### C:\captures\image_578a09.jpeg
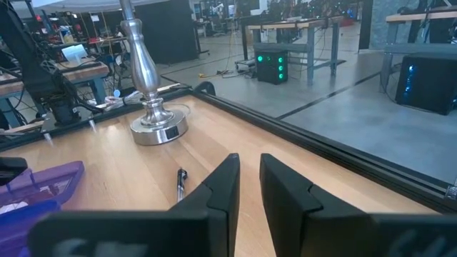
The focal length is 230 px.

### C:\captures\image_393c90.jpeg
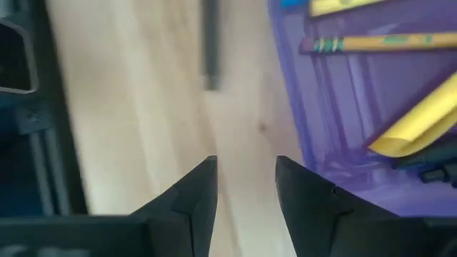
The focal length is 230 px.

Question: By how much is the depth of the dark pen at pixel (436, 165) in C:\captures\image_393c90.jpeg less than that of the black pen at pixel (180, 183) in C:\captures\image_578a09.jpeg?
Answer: 244 mm

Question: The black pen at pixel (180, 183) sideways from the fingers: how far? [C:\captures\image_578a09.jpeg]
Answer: Left 85 mm

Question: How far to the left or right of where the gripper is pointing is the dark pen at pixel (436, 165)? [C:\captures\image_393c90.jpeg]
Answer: Right 89 mm

